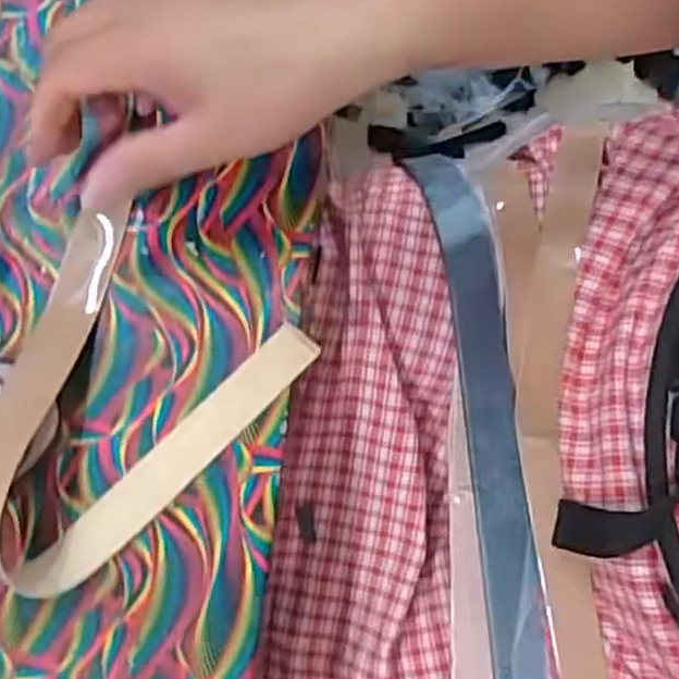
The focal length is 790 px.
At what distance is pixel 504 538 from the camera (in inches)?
16.38

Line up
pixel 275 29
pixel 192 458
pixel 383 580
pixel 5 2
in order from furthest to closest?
1. pixel 383 580
2. pixel 5 2
3. pixel 192 458
4. pixel 275 29

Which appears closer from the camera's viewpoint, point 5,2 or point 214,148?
point 214,148

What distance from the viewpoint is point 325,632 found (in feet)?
1.47

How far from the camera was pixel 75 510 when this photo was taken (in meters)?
0.34

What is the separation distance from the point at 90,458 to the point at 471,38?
0.780 ft

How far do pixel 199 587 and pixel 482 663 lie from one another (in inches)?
10.34

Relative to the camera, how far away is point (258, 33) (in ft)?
0.99

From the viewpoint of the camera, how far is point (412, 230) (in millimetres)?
440

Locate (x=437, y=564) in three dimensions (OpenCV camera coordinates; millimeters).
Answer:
(57, 130, 458)

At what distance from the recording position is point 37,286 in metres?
0.36

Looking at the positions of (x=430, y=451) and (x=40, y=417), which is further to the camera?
(x=430, y=451)

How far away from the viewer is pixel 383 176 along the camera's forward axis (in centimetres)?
46.7

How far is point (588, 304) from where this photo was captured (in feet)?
1.34

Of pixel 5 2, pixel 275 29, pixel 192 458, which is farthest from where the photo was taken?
pixel 5 2

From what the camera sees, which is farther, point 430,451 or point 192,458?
point 430,451

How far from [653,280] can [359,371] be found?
6.05 inches

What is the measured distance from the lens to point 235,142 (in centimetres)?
32.3

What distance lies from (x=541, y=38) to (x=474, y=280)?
0.13m

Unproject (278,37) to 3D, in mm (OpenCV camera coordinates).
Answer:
(-23, -114, 303)

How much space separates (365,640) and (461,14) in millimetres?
320

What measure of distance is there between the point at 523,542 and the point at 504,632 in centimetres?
4.9

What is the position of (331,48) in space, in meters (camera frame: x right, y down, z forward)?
(-0.003, -0.110, 0.305)
